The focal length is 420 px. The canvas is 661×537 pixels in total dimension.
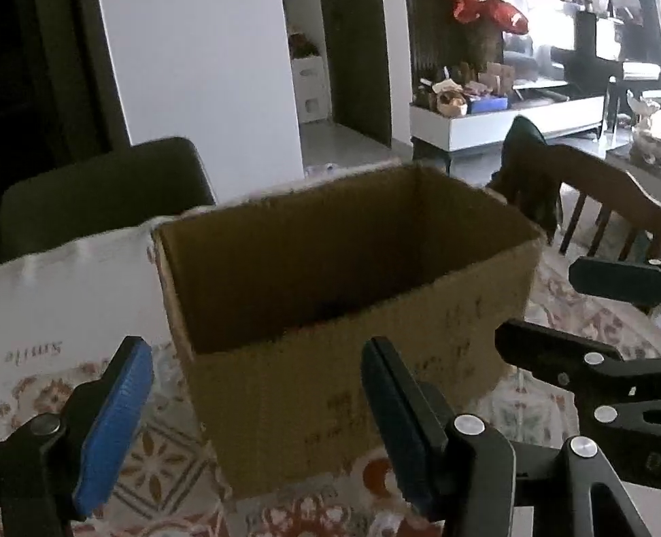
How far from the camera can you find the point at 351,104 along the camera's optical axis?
3.23 m

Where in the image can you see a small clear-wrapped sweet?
(387, 532)

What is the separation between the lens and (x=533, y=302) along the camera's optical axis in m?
0.42

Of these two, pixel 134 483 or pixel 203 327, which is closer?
pixel 134 483

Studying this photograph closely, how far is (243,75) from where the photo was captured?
1.26 meters

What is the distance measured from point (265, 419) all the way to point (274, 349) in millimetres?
53

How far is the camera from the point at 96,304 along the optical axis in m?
0.44

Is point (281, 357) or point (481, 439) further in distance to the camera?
point (281, 357)

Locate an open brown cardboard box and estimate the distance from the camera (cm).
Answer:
(349, 319), 19.4 cm

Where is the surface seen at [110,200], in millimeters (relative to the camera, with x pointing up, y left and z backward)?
(107, 352, -601)

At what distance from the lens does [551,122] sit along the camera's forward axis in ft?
8.57

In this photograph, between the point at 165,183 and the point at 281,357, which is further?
the point at 165,183

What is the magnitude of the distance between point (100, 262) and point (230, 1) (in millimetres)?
1032

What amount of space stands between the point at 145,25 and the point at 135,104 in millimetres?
260

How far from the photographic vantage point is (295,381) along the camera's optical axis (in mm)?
204

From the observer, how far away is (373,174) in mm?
334

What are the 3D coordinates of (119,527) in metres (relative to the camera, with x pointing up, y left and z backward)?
(-0.191, 0.139, -0.229)

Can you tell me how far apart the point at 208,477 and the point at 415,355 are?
6.90 inches

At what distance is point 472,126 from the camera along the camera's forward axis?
2256 millimetres
